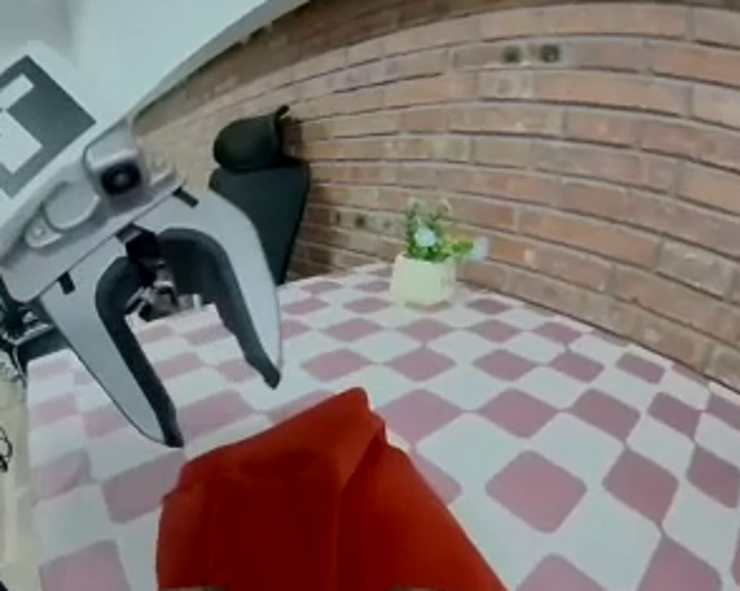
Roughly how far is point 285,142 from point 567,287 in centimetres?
91.8

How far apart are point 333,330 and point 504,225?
15.94 inches

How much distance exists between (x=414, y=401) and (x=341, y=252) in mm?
757

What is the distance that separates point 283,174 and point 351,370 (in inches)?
30.33

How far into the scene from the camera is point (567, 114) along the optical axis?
0.621 meters

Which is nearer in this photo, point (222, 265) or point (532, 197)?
point (222, 265)

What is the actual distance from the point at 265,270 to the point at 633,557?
1.084 ft

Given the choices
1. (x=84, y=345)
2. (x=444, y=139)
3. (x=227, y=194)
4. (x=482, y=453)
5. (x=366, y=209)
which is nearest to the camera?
(x=84, y=345)

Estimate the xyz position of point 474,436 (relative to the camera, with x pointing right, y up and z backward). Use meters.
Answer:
(0.106, -0.134, -0.354)

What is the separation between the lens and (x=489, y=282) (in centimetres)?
79.3

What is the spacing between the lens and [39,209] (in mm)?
140

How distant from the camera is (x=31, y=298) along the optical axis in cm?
13.8

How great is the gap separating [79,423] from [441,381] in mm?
429

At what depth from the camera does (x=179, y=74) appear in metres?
1.458

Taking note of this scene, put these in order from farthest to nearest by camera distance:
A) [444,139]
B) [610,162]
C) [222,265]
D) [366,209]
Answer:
[366,209] > [444,139] > [610,162] > [222,265]

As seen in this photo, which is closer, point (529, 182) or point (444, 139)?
point (529, 182)

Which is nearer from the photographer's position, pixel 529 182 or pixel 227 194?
pixel 529 182

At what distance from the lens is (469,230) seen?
31.70 inches

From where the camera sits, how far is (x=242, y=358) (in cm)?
48.7

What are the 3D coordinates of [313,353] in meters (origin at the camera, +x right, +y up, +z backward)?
(-0.076, -0.077, -0.507)

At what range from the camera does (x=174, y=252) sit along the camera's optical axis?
0.608ft

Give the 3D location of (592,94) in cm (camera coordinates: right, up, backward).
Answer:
(35.7, 33.7, -58.4)

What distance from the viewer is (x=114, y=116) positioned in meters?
0.148
